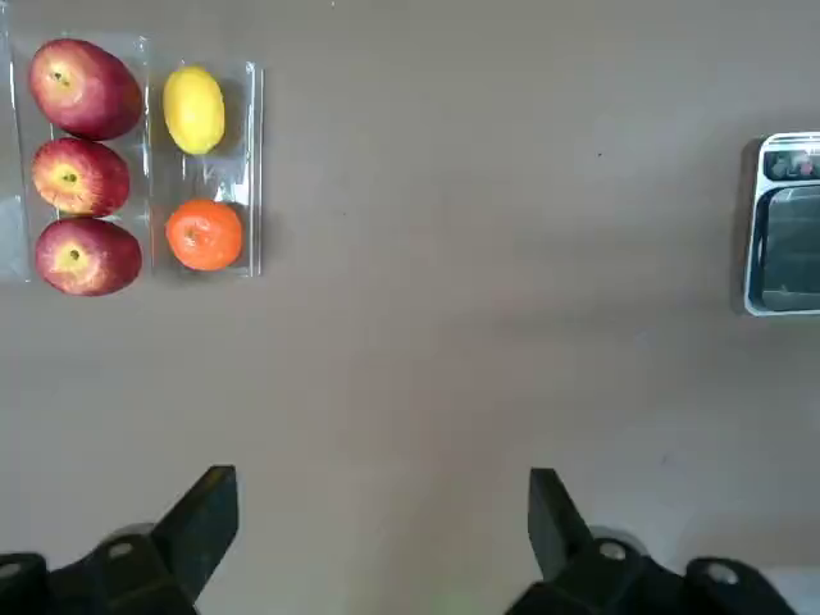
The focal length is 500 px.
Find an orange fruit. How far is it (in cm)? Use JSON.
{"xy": [203, 231], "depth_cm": 49.4}
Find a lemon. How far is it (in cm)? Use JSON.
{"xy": [192, 95], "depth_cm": 46.8}
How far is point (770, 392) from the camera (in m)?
0.612
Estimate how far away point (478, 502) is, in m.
0.644
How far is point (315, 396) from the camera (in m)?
0.613
